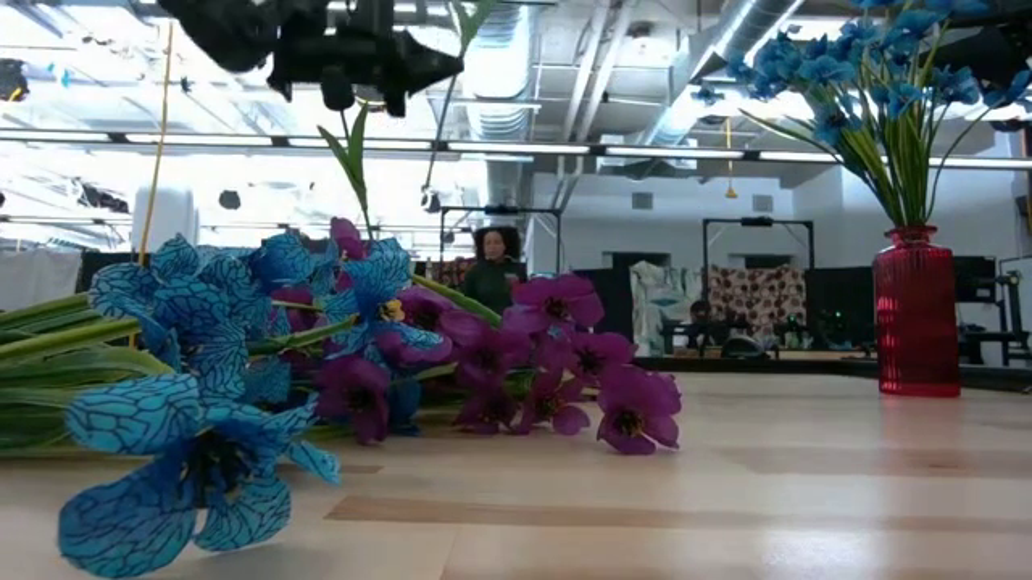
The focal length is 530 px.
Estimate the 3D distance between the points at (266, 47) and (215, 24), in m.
0.050
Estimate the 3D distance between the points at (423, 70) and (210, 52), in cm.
22.1
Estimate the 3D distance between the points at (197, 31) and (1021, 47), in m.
0.752
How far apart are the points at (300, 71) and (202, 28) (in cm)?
9.9
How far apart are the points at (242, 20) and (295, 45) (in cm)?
6.3
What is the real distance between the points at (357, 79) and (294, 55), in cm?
6.9
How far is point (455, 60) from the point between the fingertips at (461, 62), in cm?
1.1
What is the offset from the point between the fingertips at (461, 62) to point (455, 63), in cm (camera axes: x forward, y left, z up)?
-0.8, 0.7, -0.6
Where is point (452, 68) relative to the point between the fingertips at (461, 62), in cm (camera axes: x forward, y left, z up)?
-0.5, 1.1, -1.0
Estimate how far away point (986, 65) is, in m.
0.440
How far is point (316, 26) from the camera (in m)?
0.611
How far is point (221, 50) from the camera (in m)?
0.544
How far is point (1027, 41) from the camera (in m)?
0.440
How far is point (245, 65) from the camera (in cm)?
56.6
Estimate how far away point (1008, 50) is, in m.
0.441
